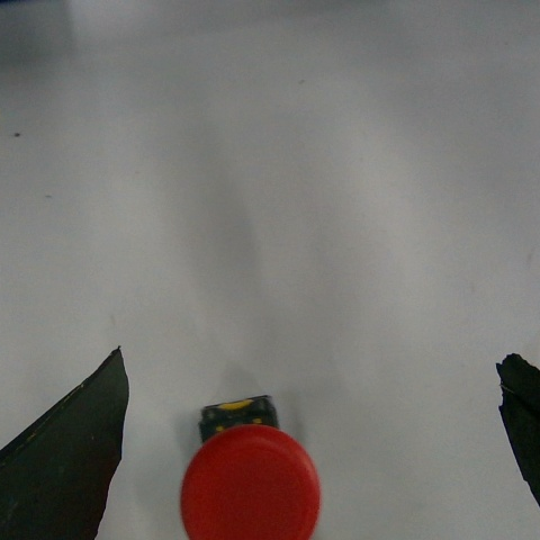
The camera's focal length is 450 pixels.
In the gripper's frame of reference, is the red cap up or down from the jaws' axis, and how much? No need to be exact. 0.04 metres down.
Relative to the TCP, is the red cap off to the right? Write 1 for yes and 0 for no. 0
